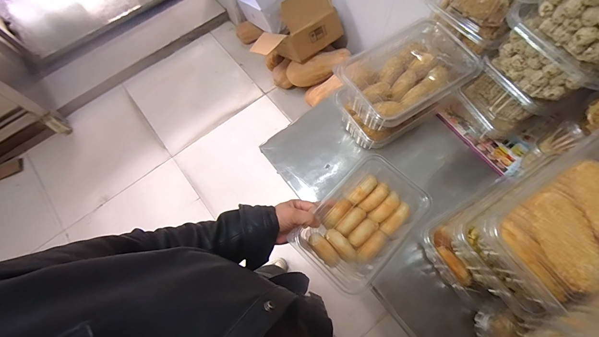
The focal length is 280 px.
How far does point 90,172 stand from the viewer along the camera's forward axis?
1.51 meters

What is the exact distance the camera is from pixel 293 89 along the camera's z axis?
1578 millimetres

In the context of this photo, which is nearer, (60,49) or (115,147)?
(115,147)

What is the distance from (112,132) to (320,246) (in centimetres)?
155.6

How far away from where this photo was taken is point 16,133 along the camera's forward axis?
52.90 inches

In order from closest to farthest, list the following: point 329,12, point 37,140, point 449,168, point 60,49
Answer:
point 449,168 < point 329,12 < point 37,140 < point 60,49

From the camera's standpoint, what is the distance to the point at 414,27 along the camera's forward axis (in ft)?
1.60

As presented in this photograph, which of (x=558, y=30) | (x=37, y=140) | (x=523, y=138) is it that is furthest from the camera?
(x=37, y=140)

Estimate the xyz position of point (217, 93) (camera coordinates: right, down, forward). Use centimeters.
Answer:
(-47.0, -43.1, 163.0)

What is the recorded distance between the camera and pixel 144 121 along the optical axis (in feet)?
5.08

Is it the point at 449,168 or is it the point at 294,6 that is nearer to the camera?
the point at 449,168

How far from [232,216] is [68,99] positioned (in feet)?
5.64

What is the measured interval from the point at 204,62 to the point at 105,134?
0.69 m

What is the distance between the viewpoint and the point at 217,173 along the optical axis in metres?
1.55

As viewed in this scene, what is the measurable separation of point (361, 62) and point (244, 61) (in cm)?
133.0

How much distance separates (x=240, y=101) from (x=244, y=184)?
0.46 metres

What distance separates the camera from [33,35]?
172.3 cm

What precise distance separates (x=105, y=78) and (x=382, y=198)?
5.960 feet

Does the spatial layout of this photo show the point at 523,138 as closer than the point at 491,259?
No

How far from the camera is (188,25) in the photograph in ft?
5.76

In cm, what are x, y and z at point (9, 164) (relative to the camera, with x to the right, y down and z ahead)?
(-149.0, -1.8, 145.8)

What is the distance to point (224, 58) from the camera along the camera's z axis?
171.5cm

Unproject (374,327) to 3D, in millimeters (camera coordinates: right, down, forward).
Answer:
(306, 649, 1157)
